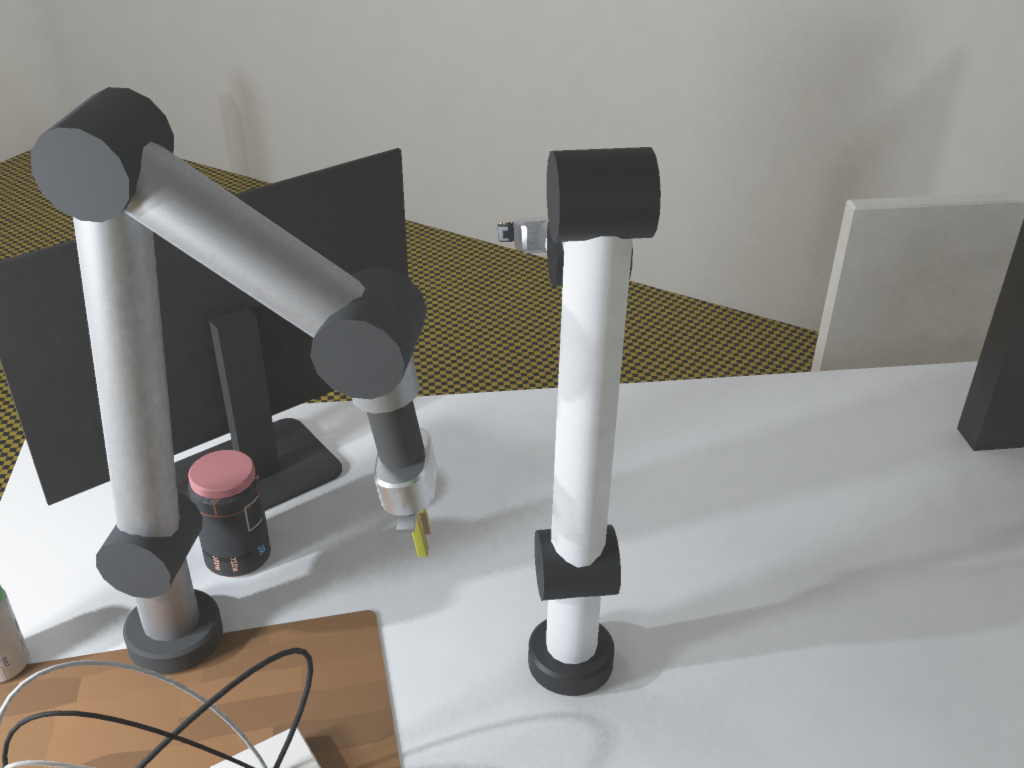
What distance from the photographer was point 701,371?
113.15 inches

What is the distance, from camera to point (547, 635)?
126.3 cm

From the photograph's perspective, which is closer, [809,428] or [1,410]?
[809,428]

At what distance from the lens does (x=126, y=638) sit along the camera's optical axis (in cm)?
127.6

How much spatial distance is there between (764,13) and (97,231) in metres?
2.125

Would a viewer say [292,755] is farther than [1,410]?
No

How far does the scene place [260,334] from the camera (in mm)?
1461

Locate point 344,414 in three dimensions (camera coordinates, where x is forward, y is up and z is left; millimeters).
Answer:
(1697, -48, 266)

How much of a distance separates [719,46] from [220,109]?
1.840 metres

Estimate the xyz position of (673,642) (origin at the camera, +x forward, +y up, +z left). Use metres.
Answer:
(1.325, -0.320, -0.200)

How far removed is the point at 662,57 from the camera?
9.329ft

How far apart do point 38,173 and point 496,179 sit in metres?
2.476

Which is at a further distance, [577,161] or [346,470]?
[346,470]

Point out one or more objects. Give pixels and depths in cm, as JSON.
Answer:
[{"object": "jar", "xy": [230, 513], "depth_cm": 133.9}]

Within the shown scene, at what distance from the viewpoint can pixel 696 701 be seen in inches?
49.34

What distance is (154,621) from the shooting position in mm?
1253

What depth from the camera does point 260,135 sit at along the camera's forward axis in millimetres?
3707

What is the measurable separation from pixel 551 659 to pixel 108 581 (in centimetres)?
51.3
